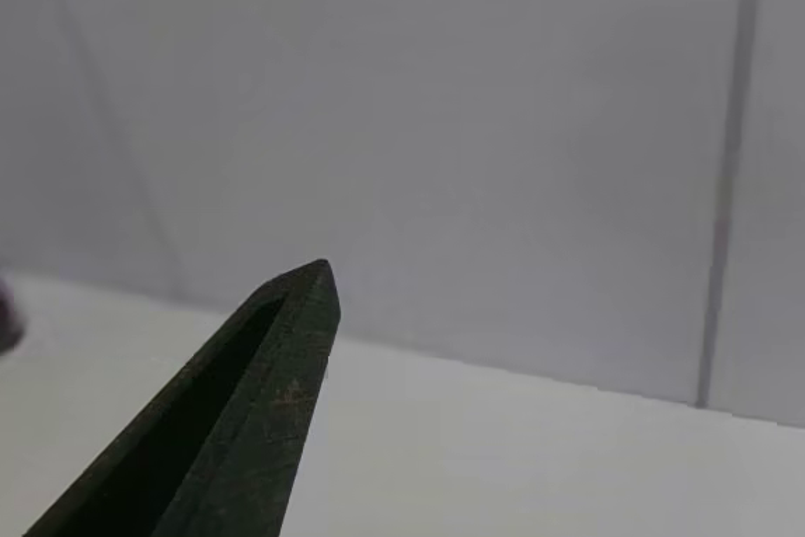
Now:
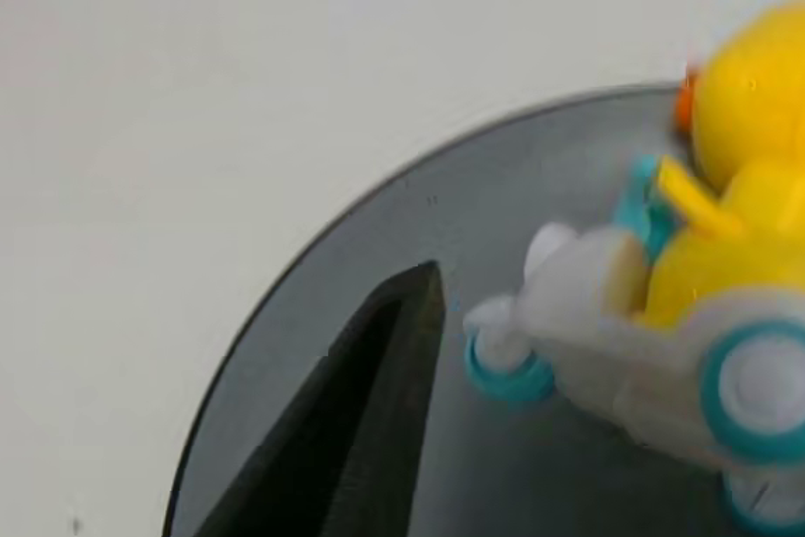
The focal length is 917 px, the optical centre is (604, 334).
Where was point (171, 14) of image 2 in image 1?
out of view
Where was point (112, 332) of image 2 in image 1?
out of view
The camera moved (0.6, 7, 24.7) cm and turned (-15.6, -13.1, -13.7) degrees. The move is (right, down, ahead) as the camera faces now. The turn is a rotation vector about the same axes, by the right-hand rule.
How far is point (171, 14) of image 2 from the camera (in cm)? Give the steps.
In image 1: out of view, so can't triangulate
Estimated depth ≈ 33.1 cm
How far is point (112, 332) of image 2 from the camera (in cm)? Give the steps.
In image 1: out of view, so can't triangulate
Estimated depth ≈ 25.4 cm
